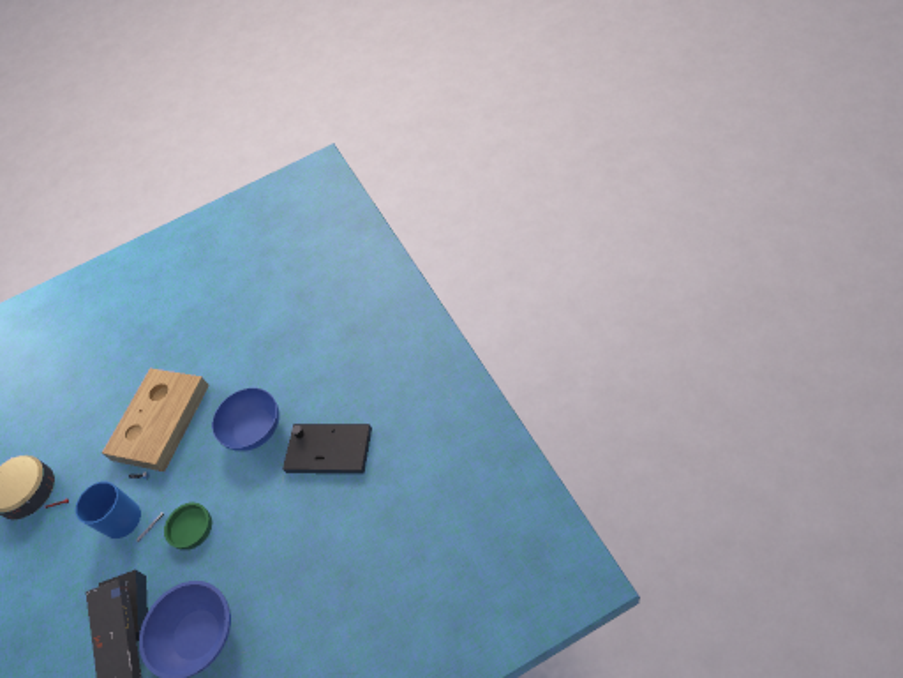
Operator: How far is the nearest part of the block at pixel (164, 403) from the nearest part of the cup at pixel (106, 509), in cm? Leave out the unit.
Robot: 5
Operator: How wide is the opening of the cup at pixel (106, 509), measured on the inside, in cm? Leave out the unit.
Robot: 5
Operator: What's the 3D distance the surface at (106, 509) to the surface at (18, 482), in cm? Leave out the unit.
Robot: 14
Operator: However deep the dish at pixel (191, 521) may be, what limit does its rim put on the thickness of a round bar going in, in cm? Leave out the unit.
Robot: 5
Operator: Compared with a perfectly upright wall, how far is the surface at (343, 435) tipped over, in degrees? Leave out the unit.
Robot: 90
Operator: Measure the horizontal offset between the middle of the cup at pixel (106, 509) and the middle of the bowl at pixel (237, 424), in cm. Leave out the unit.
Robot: 21
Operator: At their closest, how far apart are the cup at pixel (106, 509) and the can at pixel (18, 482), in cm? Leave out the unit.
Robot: 10
